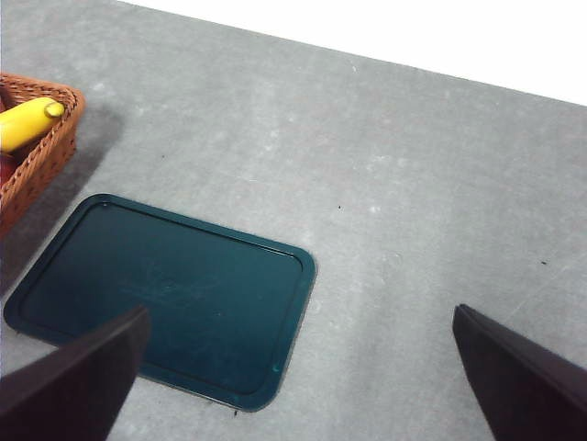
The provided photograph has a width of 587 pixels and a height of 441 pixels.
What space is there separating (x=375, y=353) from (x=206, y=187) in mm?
262

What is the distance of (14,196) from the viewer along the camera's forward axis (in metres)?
0.400

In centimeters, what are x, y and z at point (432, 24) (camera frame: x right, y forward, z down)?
(18.6, 58.7, -27.5)

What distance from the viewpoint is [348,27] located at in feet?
2.059

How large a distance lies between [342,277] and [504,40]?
1.367ft

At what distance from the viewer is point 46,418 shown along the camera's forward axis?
81 millimetres

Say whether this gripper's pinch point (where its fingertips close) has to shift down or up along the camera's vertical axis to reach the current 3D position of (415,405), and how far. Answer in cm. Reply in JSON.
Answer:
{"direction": "down", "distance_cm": 13.3}

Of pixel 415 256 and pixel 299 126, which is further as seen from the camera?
pixel 299 126

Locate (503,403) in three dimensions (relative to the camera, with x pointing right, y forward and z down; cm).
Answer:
(4.7, 9.7, 4.3)

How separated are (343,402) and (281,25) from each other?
1.826ft

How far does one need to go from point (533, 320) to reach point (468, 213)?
133 millimetres

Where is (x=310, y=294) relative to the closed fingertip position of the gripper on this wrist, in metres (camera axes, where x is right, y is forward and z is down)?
(0.009, 0.293, 0.046)

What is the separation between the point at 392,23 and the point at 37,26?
0.551 metres

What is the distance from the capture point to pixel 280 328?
39.1 centimetres

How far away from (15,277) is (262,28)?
1.639ft

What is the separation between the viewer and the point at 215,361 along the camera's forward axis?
0.371 m

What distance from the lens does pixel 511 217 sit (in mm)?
481

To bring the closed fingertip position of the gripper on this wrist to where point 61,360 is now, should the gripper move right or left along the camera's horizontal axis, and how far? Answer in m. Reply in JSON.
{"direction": "left", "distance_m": 0.052}

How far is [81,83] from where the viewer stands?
57.9 cm

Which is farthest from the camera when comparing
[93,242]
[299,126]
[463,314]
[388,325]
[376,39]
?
[376,39]

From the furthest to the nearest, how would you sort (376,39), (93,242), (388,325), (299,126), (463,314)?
(376,39) → (299,126) → (93,242) → (388,325) → (463,314)

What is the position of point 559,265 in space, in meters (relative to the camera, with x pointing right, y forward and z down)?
(0.278, 0.447, 0.050)

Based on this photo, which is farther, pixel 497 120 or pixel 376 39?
pixel 376 39

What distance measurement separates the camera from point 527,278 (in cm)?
43.7

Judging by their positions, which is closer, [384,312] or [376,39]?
[384,312]

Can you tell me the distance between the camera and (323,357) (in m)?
0.382

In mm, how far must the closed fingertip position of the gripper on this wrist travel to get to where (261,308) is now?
286
